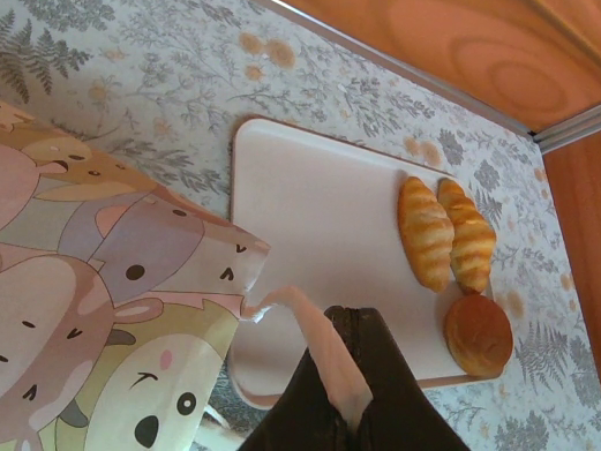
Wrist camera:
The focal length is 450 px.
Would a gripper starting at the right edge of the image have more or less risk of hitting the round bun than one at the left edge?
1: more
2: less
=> 1
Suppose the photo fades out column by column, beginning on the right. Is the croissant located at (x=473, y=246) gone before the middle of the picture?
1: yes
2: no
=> 1
